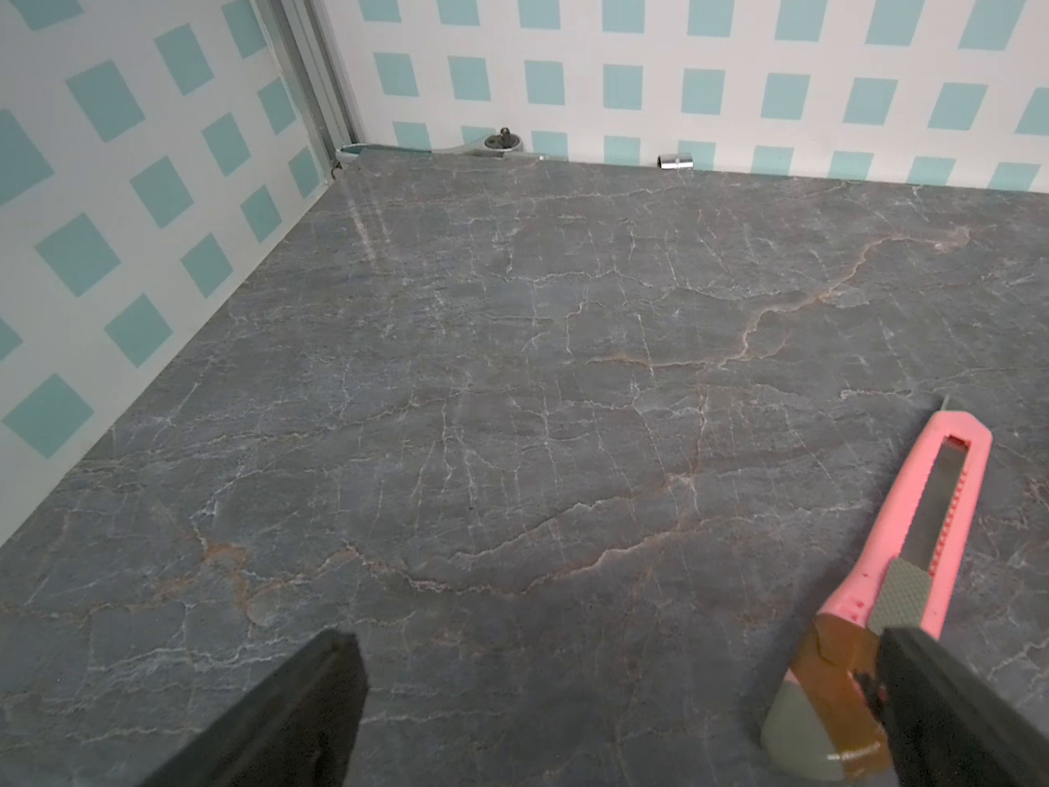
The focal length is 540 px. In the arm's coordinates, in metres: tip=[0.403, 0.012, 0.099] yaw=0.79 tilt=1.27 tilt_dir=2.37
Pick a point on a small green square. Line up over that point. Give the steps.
Small green square: pixel (53, 413)
Going straight down, the gripper lands at: (609, 778)
Gap right in the image ≈ -0.279 m
Gap up in the image ≈ 0.142 m
Image right, in the arm's axes = (cos(yaw), sin(yaw)) = (cos(0.79), sin(0.79)) = (0.704, 0.710)
Image up, in the arm's axes = (-sin(yaw), cos(yaw)) = (-0.710, 0.704)
Move = gap right * image right + gap up * image up = -0.279 * (0.704, 0.710) + 0.142 * (-0.710, 0.704) = (-0.297, -0.098) m
Target = tip + move = (0.403, 0.012) + (-0.297, -0.098) = (0.106, -0.086) m
Distance to move = sqrt((-0.297)^2 + (-0.098)^2) = 0.313 m
Lined up already (within 0.02 m)? 0.313 >= 0.02, so no
